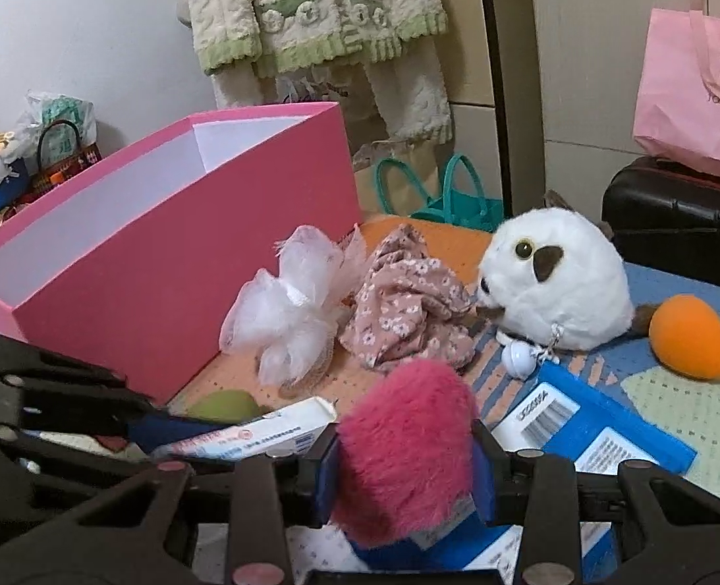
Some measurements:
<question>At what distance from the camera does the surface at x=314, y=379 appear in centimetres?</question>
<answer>That's 27.5 cm.</answer>
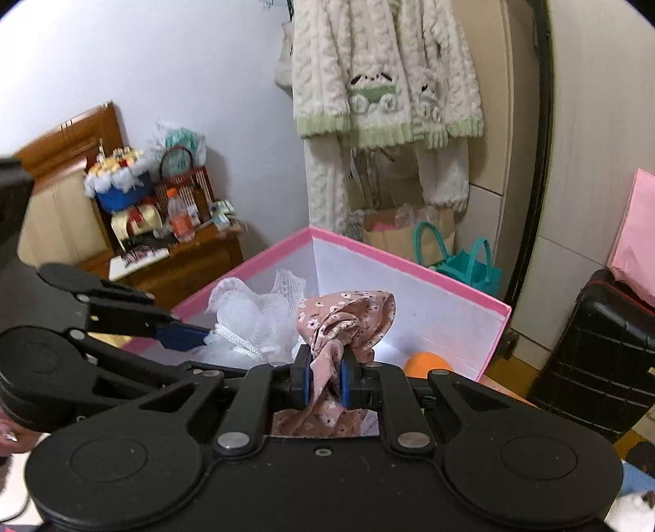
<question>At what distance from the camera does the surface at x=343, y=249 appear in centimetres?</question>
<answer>That's 28.3 cm.</answer>
